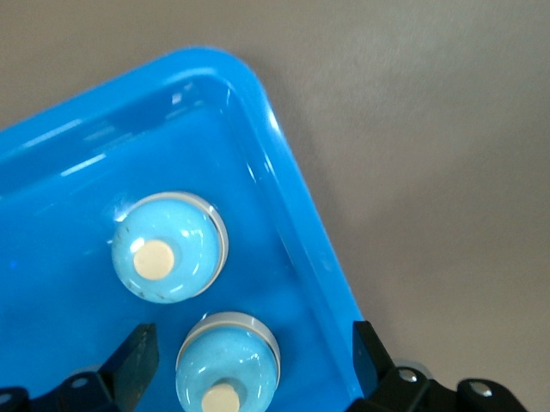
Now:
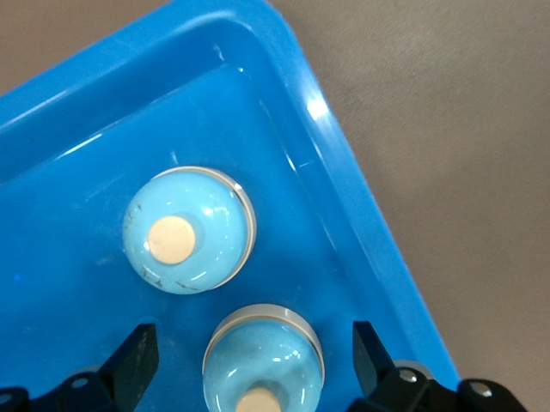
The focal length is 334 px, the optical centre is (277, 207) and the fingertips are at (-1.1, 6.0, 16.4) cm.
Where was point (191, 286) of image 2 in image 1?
[169, 297]
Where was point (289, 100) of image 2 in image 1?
[257, 143]
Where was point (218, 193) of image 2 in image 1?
[194, 218]
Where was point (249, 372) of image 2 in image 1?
[215, 371]
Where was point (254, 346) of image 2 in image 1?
[221, 348]
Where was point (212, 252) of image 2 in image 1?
[189, 269]
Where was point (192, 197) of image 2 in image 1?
[173, 223]
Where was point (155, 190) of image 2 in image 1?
[142, 216]
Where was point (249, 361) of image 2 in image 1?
[216, 361]
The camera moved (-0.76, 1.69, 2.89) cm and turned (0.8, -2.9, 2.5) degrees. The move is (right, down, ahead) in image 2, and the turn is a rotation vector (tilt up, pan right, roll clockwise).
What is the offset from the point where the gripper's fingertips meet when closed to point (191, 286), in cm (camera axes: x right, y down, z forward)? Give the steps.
In image 1: (169, 297)
Lens distortion: small
Corrected for the turn = (169, 297) rotated by (-0.8, 2.9, -2.5) degrees = (191, 305)
Shift in y = 305 - 286 = 19 px
Pixels from centre = 305 - 207 = 98 px
Depth = (focal length * move down - pixels from centre * move ahead) / shift = (334 * 1.69 - 98 * 2.89) / 19 = (564.46 - 283.22) / 19 = 281.24 / 19 = 14.8 cm
Right of the camera = (x - centre x) * depth / focal length = (191 - 277) * 14.8 / 334 = -3.8 cm
Down from the camera = (y - centre y) * depth / focal length = (286 - 207) * 14.8 / 334 = 3.5 cm
From the fingertips = (right, down, depth) - fingertips = (-3.8, 3.5, 14.8) - (-1.1, 6.0, 16.4) = (-2.7, -2.5, -1.6) cm
Between the fingers? no
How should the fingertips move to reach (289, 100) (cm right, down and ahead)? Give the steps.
In image 1: (257, 143)
Lens distortion: small
Corrected for the turn = (257, 143) rotated by (-0.8, 2.9, -2.5) degrees = (271, 149)
Shift in y = 149 - 100 = 49 px
Pixels from centre = 149 - 207 = -58 px
Depth = (focal length * move down - pixels from centre * move ahead) / shift = (334 * 1.69 - (-58) * 2.89) / 49 = (564.46 - (-167.62)) / 49 = 732.08 / 49 = 14.9 cm
Right of the camera = (x - centre x) * depth / focal length = (289 - 277) * 14.9 / 334 = 0.5 cm
Down from the camera = (y - centre y) * depth / focal length = (100 - 207) * 14.9 / 334 = -4.8 cm
From the fingertips = (right, down, depth) - fingertips = (0.5, -4.8, 14.9) - (-1.1, 6.0, 16.4) = (1.6, -10.8, -1.5) cm
Between the fingers? no
